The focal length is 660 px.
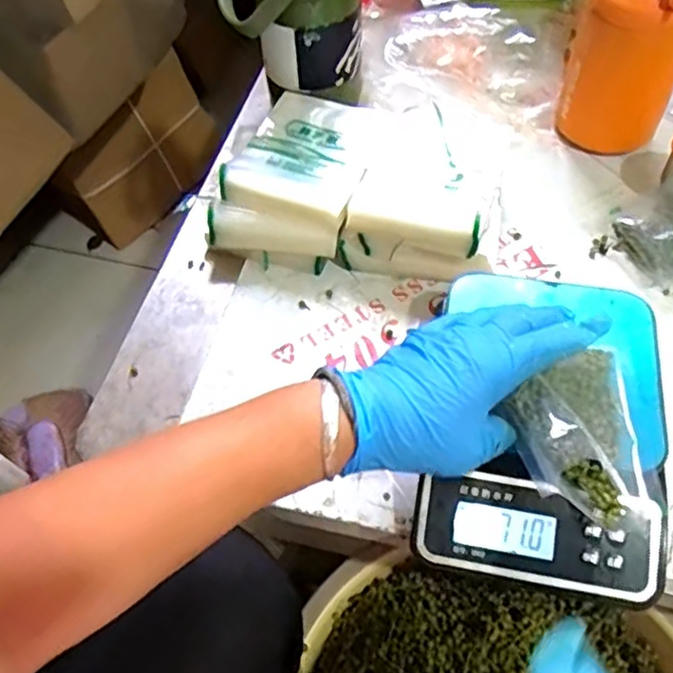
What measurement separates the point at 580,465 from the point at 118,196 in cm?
96.7

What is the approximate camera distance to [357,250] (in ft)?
1.860

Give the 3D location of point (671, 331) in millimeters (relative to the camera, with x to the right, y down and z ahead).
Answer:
(268, -4, 525)

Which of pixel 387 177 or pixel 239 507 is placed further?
pixel 387 177

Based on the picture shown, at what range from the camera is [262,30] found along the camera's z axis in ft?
1.887

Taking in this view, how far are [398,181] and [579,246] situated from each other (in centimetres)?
17.1

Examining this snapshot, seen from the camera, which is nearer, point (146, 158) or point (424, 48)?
point (424, 48)

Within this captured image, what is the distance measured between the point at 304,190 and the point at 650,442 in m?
0.326

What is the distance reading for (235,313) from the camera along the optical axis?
0.549 meters

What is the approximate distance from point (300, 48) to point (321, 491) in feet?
1.313

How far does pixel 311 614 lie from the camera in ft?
1.657

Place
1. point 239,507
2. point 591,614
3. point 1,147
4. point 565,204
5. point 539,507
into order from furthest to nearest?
point 1,147
point 565,204
point 591,614
point 539,507
point 239,507

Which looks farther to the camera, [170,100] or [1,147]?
[170,100]

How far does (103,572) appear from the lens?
0.960 ft

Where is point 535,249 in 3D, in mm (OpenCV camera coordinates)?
(176, -78, 579)

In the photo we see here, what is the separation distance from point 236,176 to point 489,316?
10.35 inches

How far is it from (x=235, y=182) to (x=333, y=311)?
0.137m

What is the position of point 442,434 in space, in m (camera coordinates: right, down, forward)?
(0.057, 0.053, 0.355)

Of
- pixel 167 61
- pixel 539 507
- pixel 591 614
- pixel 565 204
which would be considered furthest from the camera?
pixel 167 61

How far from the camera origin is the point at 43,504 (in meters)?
0.290

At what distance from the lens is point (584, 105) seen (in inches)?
24.56

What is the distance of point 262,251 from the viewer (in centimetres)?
56.7

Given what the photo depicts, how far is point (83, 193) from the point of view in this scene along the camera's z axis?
1088mm
